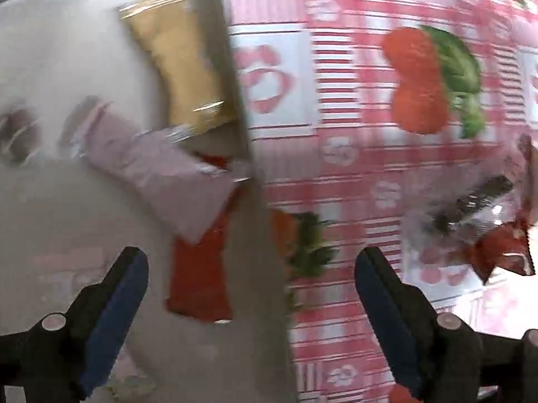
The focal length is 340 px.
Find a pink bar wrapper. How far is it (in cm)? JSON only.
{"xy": [159, 174], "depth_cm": 18.4}
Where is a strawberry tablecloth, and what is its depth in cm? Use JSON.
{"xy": [371, 62], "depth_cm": 20.4}
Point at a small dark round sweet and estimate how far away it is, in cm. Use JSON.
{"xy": [13, 132], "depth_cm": 16.9}
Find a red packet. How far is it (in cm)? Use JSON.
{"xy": [201, 274], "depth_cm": 17.9}
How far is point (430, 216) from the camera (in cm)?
20.0
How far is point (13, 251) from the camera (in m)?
0.183
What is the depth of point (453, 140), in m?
0.203
